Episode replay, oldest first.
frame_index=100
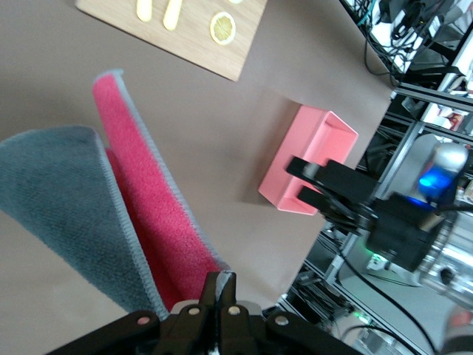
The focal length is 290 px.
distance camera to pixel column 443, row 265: 12.3 inches.
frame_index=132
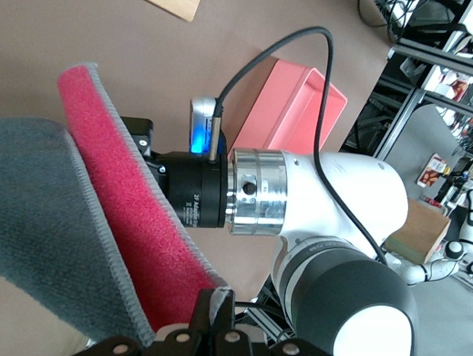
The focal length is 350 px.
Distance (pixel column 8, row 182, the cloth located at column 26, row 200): 0.8 inches.
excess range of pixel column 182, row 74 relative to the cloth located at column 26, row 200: 18.1 inches.
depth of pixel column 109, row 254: 7.0 inches.
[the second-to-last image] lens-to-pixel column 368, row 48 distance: 38.1 inches.
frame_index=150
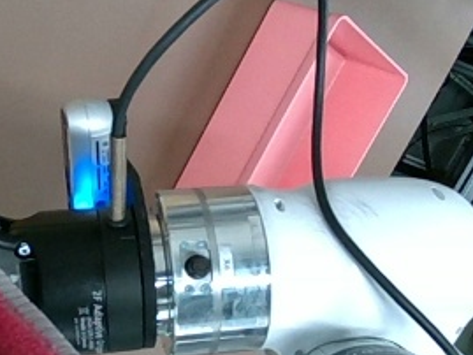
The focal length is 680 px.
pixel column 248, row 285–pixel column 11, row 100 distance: 15.0 inches.
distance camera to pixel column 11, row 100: 25.1 inches.
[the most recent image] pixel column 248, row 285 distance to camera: 13.9 inches.
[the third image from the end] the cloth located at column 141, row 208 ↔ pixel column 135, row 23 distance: 16.2 inches.
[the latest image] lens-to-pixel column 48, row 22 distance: 24.8 inches.
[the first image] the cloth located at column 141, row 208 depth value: 7.6 inches.
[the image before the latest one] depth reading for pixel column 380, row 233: 14.6 inches.
